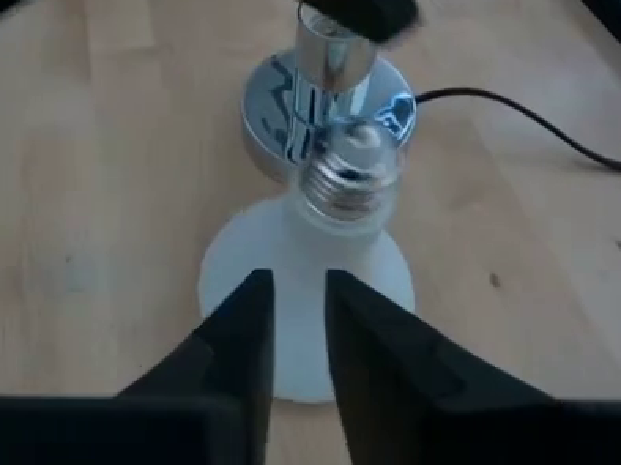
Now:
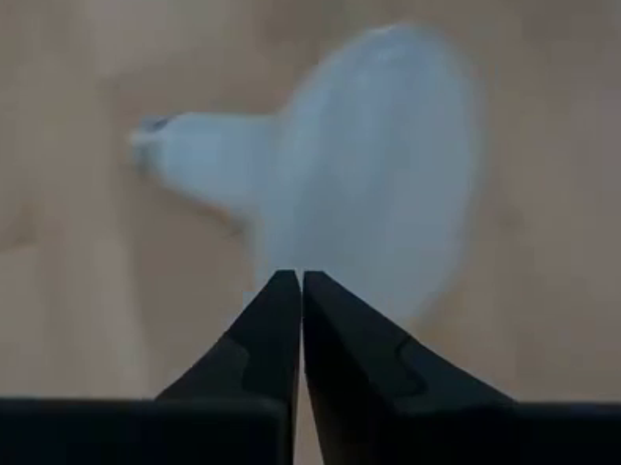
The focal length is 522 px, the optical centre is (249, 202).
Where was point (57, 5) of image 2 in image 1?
out of view
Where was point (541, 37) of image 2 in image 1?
hidden
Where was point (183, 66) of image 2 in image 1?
out of view
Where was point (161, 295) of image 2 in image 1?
out of view
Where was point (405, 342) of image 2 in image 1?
on the gripper
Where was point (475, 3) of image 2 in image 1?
[185, 299]
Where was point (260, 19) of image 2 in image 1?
[11, 283]
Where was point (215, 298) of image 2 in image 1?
out of view
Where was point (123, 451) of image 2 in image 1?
on the gripper
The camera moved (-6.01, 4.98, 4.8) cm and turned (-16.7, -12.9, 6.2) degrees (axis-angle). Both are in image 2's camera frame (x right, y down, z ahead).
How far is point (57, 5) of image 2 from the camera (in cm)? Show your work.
Match in image 1: out of view, so can't triangulate
Depth by eye ≈ 25.6 cm
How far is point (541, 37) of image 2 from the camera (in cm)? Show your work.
Match in image 1: hidden, so can't triangulate
Depth by eye ≈ 18.9 cm
